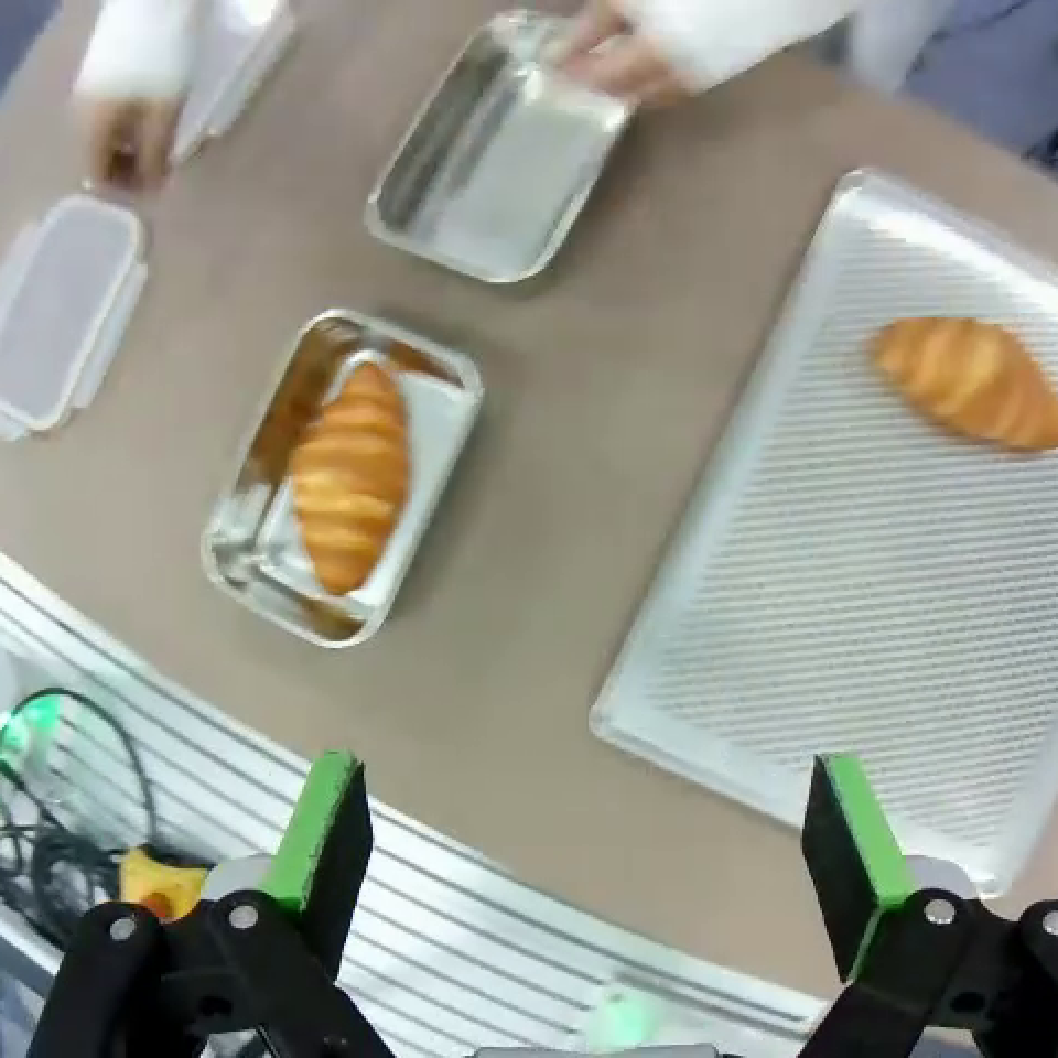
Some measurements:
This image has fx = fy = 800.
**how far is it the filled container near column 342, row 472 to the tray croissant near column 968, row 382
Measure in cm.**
38.2 cm

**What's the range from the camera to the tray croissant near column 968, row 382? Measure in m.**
0.432 m

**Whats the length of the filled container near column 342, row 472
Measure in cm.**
19.1 cm

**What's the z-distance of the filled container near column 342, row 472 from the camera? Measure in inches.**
18.4 in

